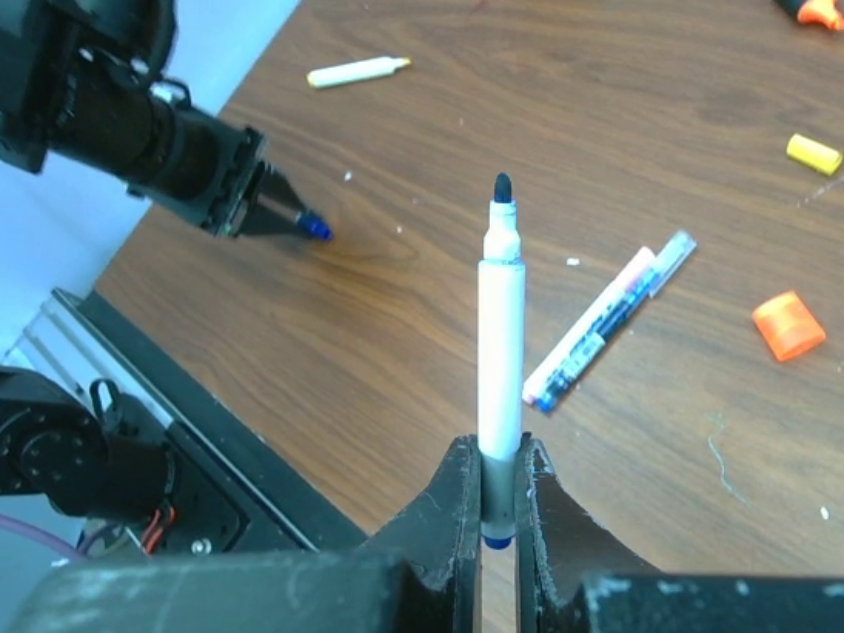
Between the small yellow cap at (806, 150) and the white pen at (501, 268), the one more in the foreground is the white pen.
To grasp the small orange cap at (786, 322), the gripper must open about 2.6 cm.
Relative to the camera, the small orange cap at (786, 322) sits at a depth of 32.7 cm.
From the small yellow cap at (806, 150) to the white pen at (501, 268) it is 32.8 cm.
